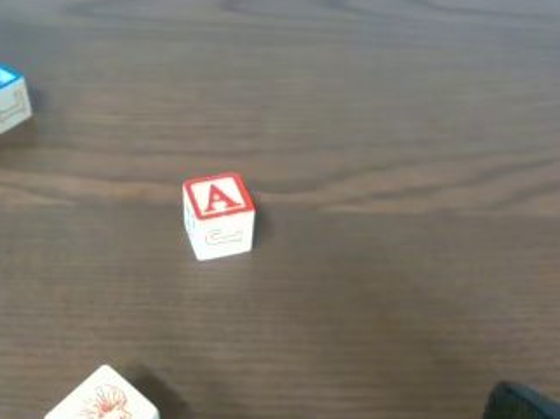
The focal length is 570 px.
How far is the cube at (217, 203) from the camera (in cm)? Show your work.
Physical size ≈ 4.1 cm
Opposite edges: (212, 175), (226, 254)
Size in the image = √((226 - 212)² + (254 - 175)²) = 80 px
Distance = focal length × physical size / size in the image = 570 × 4.1 / 80 = 29.2 cm
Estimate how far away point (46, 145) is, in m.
0.36
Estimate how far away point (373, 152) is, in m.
0.35
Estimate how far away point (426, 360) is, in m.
0.25
